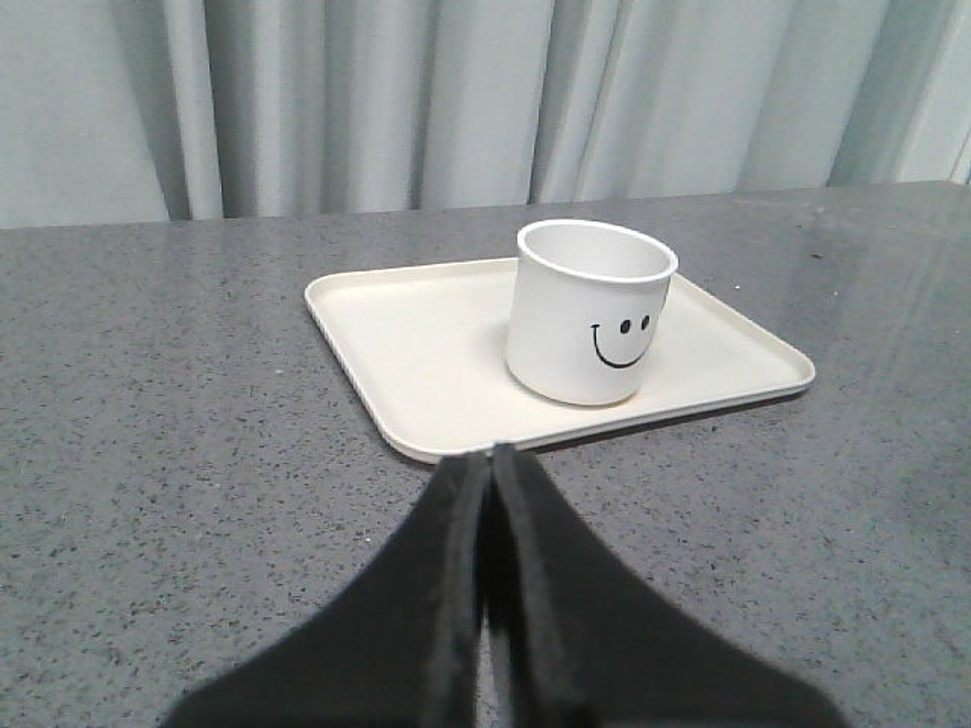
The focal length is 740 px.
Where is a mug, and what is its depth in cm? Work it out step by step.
Pixel: (590, 311)
Opposite edges: (511, 305), (658, 321)
Span in pixels = sqrt((658 - 511)^2 + (321 - 305)^2) = 148 px
Physical span ≈ 8.4 cm
Depth = focal length * physical span / span in pixels = 740 * 8.4 / 148 = 42.0 cm
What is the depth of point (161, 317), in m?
0.48
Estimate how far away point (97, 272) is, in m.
0.52
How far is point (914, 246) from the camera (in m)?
0.80
